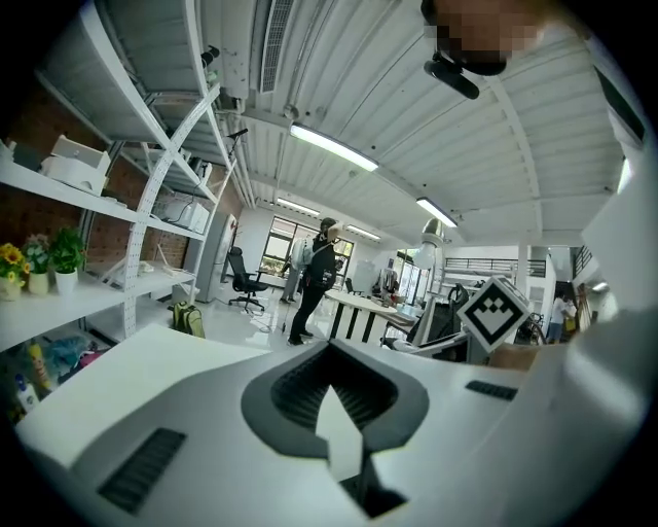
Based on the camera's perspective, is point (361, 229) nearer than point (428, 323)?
No

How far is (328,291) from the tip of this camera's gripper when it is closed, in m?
1.91

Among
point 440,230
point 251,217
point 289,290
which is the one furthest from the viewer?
point 251,217

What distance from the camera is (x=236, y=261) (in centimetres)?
251.7

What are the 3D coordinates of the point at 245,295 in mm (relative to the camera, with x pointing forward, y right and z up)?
(3081, -1806, -684)

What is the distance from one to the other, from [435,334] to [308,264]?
58.79 inches

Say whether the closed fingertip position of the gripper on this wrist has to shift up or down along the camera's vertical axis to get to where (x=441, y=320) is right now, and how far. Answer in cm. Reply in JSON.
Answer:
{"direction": "down", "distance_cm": 44.2}

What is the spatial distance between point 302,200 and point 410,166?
293.3 cm

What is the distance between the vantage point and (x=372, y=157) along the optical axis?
2.08 metres

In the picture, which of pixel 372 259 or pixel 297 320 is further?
pixel 372 259

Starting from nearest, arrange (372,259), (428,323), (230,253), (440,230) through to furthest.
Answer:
(440,230), (428,323), (230,253), (372,259)

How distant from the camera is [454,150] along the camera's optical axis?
1.39m

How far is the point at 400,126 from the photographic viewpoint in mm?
1391

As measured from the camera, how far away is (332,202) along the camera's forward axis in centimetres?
389.9

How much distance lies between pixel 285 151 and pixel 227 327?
2.89 metres

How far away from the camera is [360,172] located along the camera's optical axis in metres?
2.51

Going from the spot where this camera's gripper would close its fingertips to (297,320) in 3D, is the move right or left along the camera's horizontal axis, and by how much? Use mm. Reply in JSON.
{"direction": "left", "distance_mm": 388}

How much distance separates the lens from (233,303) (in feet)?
8.21

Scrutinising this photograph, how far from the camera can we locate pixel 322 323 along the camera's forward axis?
9.460 ft

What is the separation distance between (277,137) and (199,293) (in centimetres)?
274.3

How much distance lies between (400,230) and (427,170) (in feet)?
8.84

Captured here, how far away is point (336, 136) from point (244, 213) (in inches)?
142.55

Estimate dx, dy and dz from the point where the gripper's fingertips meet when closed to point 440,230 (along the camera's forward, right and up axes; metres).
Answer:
(0.204, 0.254, 0.134)

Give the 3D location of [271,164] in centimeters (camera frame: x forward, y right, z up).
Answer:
(278.8, -118.0, 208.1)

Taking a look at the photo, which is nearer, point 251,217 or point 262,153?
point 262,153

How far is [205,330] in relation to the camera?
1.38 metres

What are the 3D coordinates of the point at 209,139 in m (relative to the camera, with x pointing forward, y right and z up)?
(0.919, -1.033, 1.080)
